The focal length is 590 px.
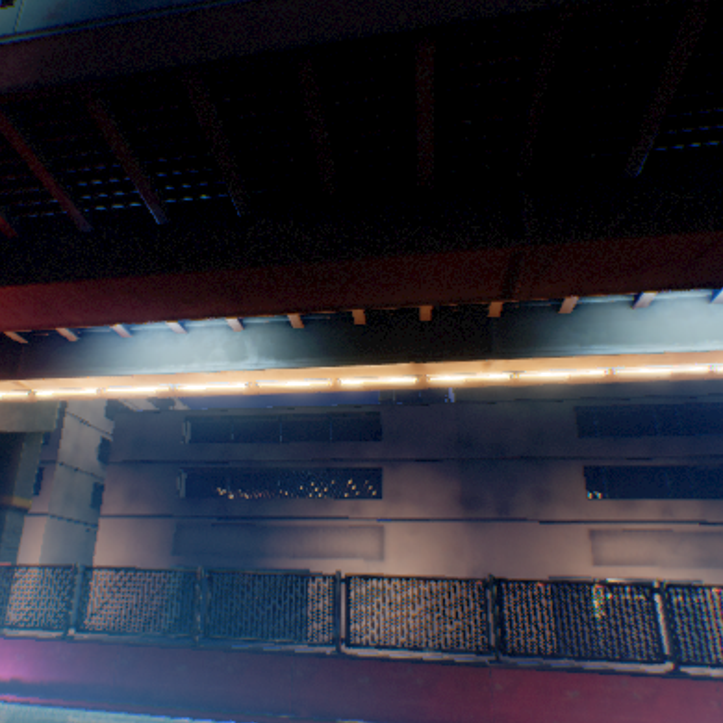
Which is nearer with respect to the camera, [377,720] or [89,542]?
[377,720]

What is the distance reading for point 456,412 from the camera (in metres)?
32.0

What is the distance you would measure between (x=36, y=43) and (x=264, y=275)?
546cm

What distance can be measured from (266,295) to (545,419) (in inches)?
887

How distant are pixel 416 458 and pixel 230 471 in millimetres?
10387

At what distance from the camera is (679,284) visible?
485 inches

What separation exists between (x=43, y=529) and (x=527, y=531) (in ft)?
84.3

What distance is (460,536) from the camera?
2967cm

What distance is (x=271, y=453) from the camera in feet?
105

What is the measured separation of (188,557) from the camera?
3037 centimetres

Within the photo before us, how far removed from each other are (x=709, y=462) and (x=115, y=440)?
3060 centimetres

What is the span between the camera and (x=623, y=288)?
12.4 m

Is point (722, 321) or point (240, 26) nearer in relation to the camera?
point (240, 26)

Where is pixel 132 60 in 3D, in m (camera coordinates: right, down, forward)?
(-3.56, -4.67, 8.85)

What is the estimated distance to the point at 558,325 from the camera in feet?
52.8

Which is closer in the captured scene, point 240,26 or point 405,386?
point 240,26

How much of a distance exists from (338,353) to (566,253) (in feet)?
22.9

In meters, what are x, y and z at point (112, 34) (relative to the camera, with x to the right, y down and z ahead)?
(-4.01, -5.25, 9.12)

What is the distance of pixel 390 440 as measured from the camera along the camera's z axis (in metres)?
31.7

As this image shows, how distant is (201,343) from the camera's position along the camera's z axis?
16906mm

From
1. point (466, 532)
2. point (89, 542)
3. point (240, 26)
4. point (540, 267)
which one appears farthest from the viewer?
point (89, 542)

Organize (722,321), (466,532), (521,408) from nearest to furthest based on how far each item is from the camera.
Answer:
(722,321) → (466,532) → (521,408)

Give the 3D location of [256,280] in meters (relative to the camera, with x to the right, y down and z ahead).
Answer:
(-2.14, -1.62, 11.77)
